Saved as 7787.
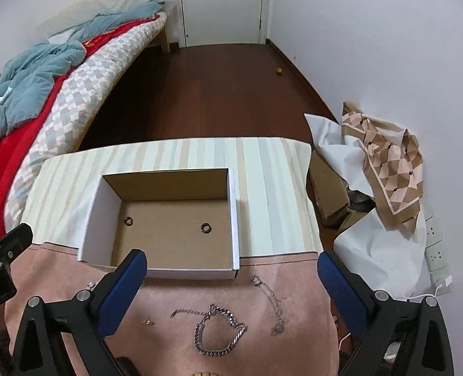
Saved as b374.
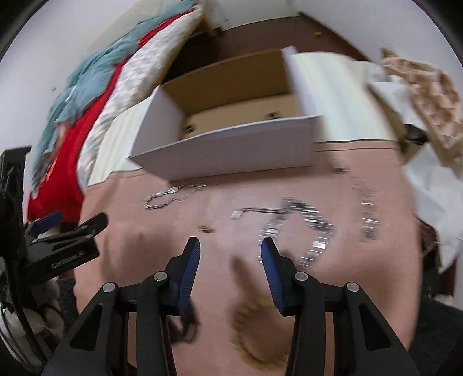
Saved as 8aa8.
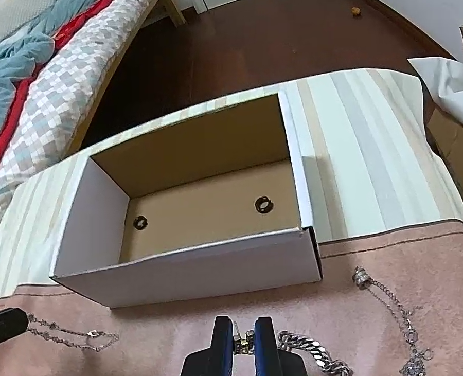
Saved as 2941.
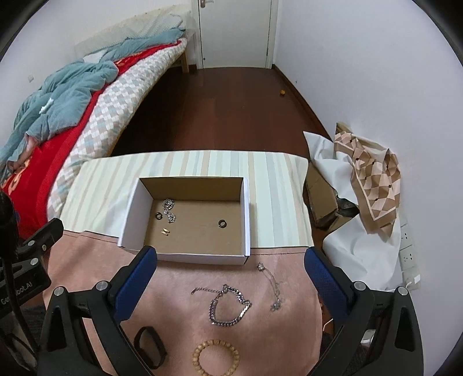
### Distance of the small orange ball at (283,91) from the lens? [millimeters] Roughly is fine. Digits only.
1402

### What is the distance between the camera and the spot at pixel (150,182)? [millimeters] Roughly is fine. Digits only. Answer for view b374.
243

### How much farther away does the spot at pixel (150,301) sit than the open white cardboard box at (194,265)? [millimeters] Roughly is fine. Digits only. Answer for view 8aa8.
48

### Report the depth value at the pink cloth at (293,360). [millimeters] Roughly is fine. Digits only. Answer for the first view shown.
180

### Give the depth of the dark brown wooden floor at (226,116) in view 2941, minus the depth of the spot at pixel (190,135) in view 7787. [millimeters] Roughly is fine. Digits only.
186

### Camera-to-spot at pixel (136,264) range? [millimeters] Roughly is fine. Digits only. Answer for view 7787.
89

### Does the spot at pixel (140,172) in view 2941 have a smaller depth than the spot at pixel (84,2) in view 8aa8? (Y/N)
Y

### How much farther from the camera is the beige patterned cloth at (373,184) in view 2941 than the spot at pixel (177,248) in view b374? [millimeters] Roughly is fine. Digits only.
344

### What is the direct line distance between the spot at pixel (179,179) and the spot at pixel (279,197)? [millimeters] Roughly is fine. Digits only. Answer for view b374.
125

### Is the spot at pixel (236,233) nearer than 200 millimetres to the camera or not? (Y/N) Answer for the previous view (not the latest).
N

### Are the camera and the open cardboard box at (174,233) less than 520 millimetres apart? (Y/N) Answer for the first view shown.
Y

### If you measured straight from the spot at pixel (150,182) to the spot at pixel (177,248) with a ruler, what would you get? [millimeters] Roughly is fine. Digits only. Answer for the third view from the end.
111

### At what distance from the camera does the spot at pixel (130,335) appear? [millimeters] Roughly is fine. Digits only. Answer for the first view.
191

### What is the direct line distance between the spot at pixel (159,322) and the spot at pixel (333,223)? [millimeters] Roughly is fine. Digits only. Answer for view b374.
152

